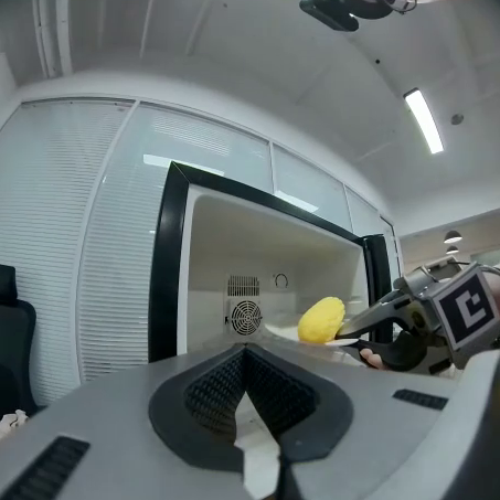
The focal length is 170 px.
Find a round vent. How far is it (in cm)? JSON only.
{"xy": [246, 318], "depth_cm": 36.5}
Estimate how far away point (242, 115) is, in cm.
114.7
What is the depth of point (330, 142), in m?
1.831
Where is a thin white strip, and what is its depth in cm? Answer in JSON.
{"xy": [114, 142], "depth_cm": 65.7}
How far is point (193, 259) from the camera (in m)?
0.326
